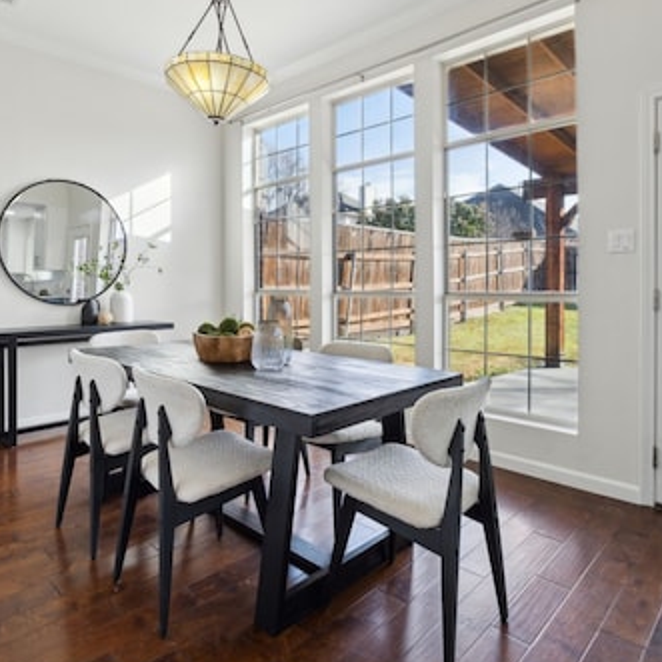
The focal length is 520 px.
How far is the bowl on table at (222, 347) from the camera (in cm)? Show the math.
Edge pixels: (194, 347), (252, 348)
Real span ≈ 28.2 cm
Span in the image = sqrt((252 - 194)^2 + (348 - 347)^2) = 58 px
Distance = focal length * real span / span in the image = 520 * 28.2 / 58 = 252.8 cm
